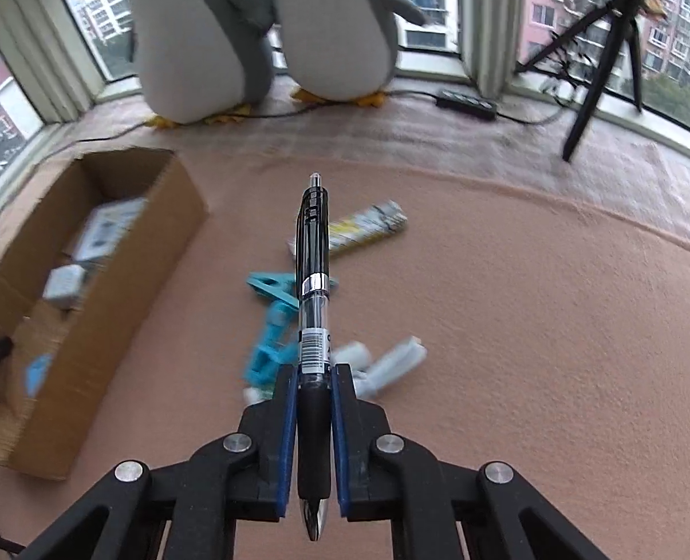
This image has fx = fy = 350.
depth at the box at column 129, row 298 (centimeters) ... 21
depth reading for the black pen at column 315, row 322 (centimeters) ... 13
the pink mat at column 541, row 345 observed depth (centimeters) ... 19
